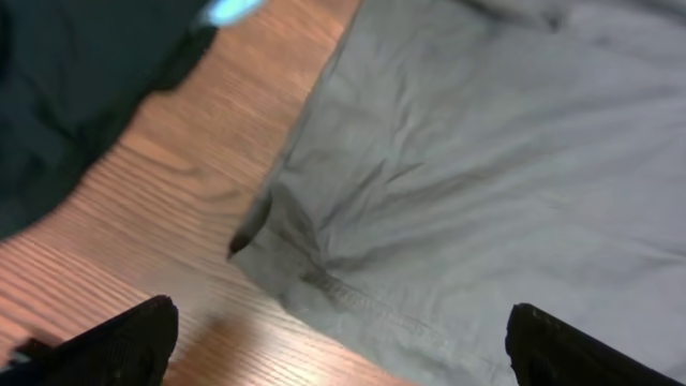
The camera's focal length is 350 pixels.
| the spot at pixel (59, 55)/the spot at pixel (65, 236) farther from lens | spot at pixel (65, 236) |
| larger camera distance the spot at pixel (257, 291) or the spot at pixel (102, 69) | spot at pixel (257, 291) |
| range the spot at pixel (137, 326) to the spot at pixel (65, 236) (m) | 0.287 |
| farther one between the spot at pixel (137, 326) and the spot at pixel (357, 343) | spot at pixel (357, 343) |
